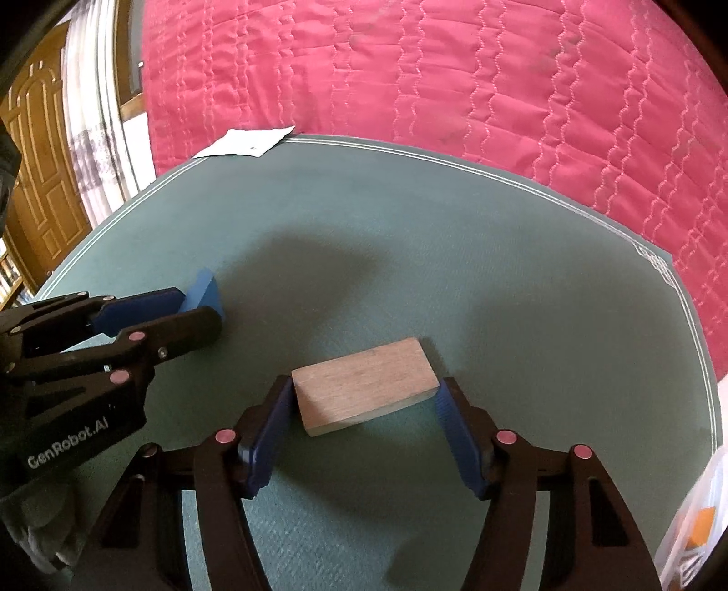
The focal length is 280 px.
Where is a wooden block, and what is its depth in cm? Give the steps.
Location: (355, 388)
Endpoints: (298, 404), (430, 367)
Span in the image = √((430 - 298)² + (404 - 367)²) = 137 px
Real span ≈ 5.9 cm
Depth = focal length × real span / span in the image = 280 × 5.9 / 137 = 12.1 cm
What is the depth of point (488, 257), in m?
0.192
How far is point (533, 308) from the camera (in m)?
0.161
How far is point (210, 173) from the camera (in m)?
0.292
